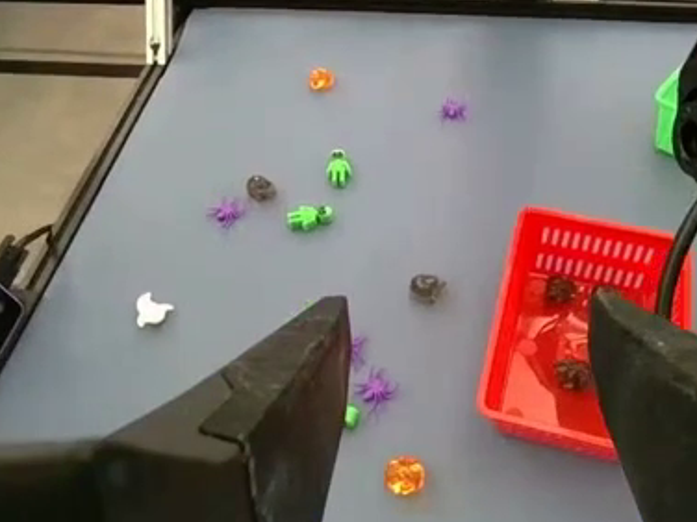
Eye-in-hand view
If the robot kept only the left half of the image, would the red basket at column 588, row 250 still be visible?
No
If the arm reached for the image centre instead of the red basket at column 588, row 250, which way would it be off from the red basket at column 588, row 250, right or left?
Left
